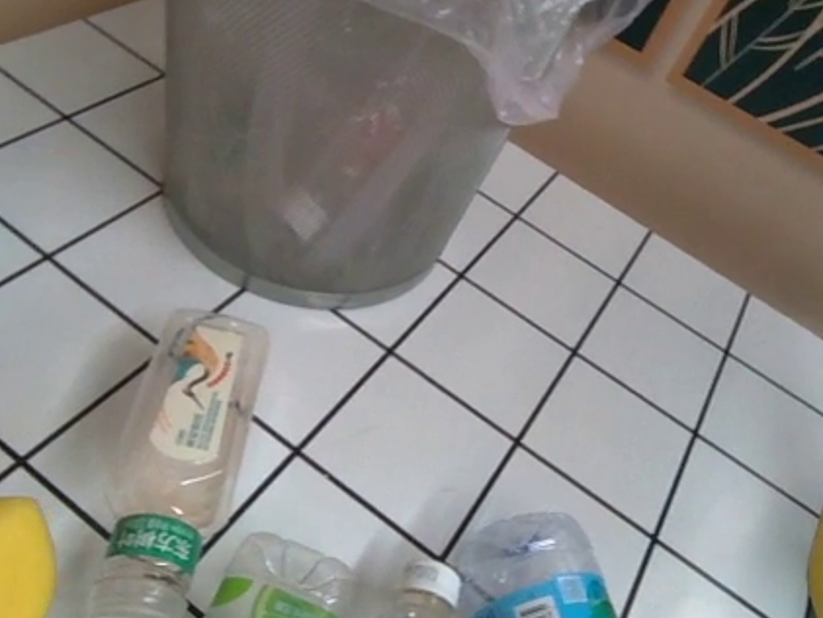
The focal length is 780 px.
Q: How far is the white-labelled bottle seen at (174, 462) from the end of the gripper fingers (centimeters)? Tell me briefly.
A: It measures 29 centimetres.
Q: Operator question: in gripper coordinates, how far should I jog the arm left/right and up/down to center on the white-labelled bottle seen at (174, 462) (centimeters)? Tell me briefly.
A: Shift 11 centimetres to the left and 17 centimetres down.
